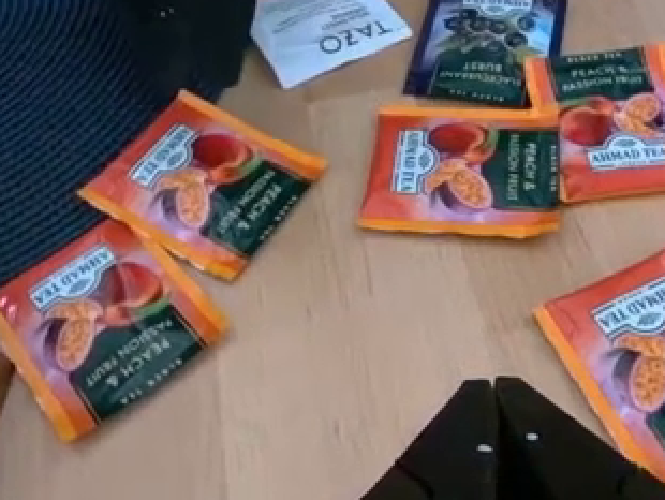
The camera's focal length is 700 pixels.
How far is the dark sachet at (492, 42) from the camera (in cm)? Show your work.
True span ≈ 6.4 cm
Opposite edges: (420, 33), (558, 52)
Apparent span = √((558 − 420)² + (52 − 33)²) = 139 px
Distance from the camera = focal length × true span / apparent span = 700 × 6.4 / 139 = 32.2 cm
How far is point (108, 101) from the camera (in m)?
0.307
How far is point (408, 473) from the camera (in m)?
0.072
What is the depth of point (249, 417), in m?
0.231
